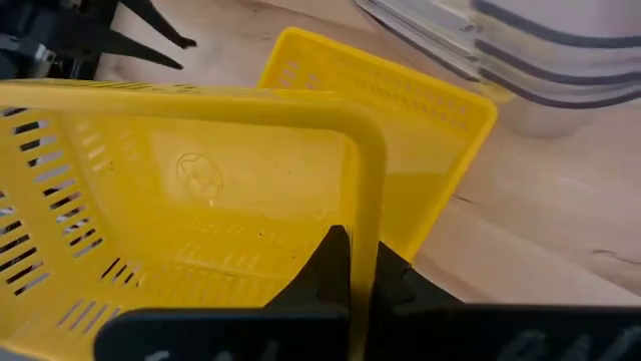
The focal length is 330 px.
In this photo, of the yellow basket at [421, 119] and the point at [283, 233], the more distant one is the yellow basket at [421, 119].
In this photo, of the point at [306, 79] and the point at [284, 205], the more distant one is the point at [306, 79].
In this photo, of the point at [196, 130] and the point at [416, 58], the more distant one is the point at [416, 58].
